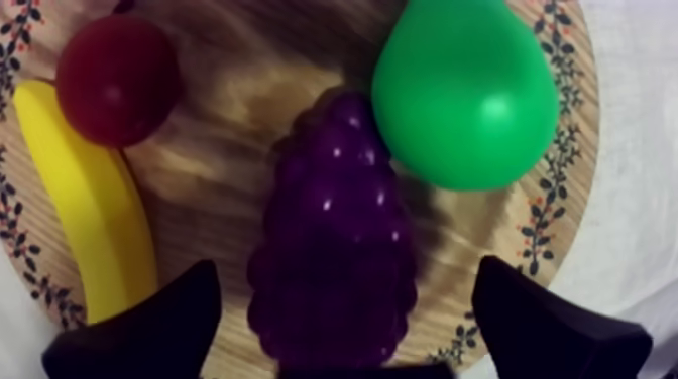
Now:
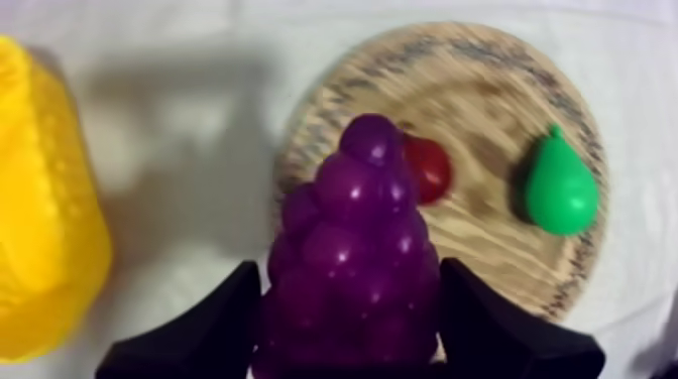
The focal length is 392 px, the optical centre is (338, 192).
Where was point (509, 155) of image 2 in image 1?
[351, 23]
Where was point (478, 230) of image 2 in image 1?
hidden
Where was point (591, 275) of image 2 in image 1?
[572, 249]
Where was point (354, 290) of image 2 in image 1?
moved
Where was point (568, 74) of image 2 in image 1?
out of view
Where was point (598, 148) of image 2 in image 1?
[566, 2]
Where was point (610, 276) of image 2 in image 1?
[609, 247]
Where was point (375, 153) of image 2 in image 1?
moved
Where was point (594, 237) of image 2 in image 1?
[573, 181]
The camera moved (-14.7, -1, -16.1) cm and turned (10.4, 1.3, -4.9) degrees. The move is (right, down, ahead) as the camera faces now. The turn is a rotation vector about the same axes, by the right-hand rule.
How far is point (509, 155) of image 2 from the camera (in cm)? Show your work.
Same point in image 1: (351, 23)
Lens distortion: too large to triangulate
Estimated depth ~ 32.6 cm
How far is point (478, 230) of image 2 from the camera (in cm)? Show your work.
Same point in image 1: hidden, so can't triangulate
Estimated depth ~ 33.1 cm
